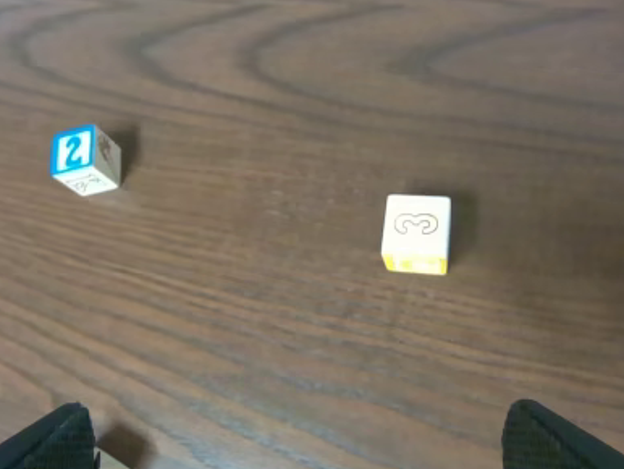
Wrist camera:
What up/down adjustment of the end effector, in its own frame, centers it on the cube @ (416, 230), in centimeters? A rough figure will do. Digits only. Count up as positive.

-2

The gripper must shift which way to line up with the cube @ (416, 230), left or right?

right

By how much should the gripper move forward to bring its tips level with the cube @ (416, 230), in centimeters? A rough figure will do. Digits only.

15

